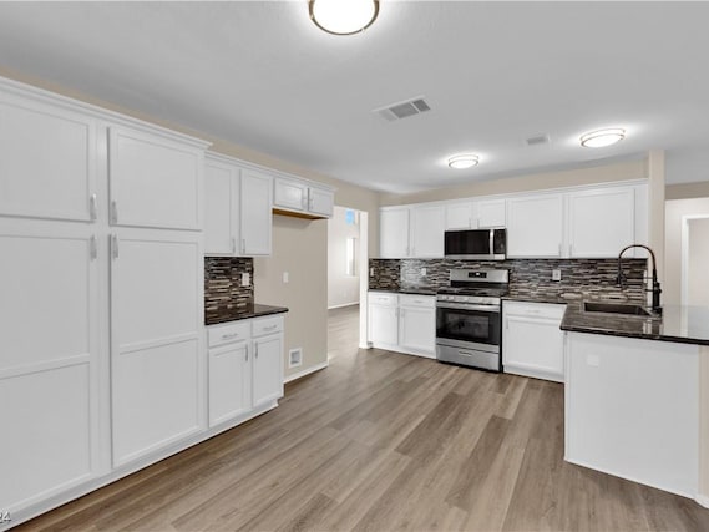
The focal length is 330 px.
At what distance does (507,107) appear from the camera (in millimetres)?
2694

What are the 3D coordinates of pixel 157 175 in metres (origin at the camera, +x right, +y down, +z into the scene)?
(-1.34, -0.62, 2.21)

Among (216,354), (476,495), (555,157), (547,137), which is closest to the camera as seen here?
(476,495)

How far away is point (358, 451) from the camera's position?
2473 millimetres

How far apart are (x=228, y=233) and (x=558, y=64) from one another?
2.66 m

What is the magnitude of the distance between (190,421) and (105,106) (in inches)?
97.3

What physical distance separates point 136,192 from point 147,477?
1.85 m

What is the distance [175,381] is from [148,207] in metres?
1.22

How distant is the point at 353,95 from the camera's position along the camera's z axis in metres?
2.44

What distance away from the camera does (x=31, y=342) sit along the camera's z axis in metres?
1.68

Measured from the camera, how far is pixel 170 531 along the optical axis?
1685 millimetres

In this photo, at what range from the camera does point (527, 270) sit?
468 centimetres

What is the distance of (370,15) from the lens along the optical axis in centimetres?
156

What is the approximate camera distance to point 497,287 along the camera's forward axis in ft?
15.8

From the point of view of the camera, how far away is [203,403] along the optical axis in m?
2.49

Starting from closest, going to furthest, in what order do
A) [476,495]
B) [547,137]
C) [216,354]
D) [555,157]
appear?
[476,495] → [216,354] → [547,137] → [555,157]

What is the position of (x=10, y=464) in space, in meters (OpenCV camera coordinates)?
(-1.75, 1.00, 1.62)

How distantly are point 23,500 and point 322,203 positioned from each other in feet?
10.5

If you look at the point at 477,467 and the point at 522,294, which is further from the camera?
the point at 522,294

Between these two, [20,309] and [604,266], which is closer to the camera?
[20,309]

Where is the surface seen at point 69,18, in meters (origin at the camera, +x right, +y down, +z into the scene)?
(-1.43, -1.24, 1.60)

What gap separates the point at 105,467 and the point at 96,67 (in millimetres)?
2474

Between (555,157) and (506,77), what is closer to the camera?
(506,77)
